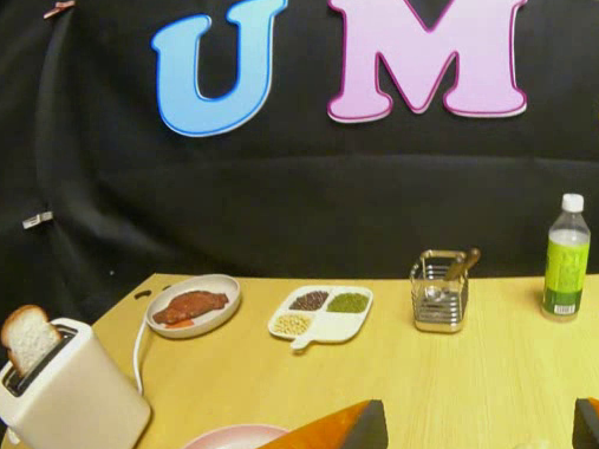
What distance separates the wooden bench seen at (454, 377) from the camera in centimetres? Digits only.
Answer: 40
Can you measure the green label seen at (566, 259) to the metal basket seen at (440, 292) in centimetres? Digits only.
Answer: 18
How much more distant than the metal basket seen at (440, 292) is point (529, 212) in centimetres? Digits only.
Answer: 14
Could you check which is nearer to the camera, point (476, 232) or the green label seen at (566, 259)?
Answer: green label seen at (566, 259)
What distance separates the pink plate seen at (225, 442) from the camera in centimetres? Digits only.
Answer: 36
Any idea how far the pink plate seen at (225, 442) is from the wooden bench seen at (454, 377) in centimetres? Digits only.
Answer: 29
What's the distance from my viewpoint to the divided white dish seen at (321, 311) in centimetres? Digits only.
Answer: 61
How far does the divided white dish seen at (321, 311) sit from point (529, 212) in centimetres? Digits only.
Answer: 43
